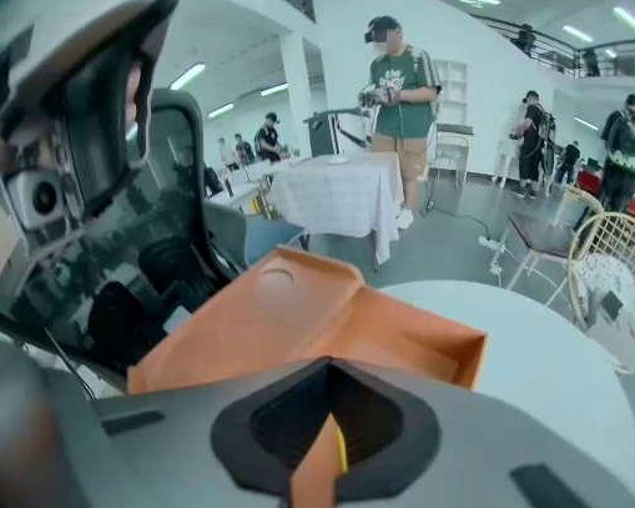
**Question:** What distance separates the cloth-covered table @ column 337, row 194 from the surface at column 318, row 147? No need to be exact. Reply in plain English.
**Answer:** ~1713 millimeters

**Question:** please estimate depth for the cloth-covered table @ column 337, row 194
No need to be exact. Reply in plain English.
**Answer:** I'd estimate 927 millimeters.

**Question:** ok so the surface at column 354, row 215 and the surface at column 179, row 240, which one is further away from the camera in this shot
Reply in plain English.
**Answer:** That would be the surface at column 354, row 215.

**Question:** If I'm looking through this camera, how far away is the surface at column 318, row 147? No need to be exact. Reply in plain English.
**Answer:** Somewhere near 2273 millimeters.

**Question:** Using depth, how far is the surface at column 468, row 224 from the surface at column 179, row 240? No need to be exact. Reply in plain English.
**Answer:** Looks like 2075 millimeters.

